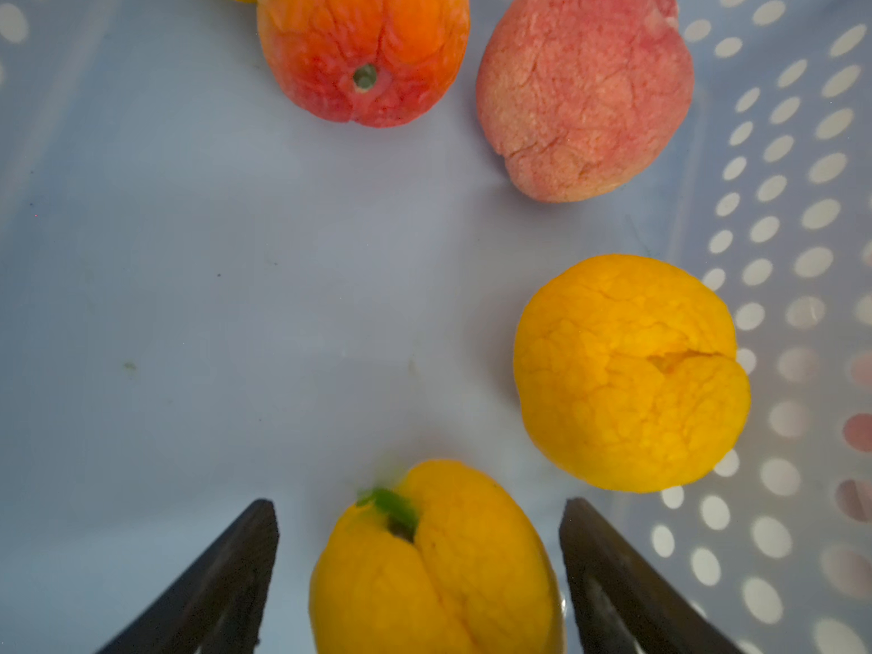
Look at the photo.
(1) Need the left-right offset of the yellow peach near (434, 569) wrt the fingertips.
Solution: 0.1 inches right.
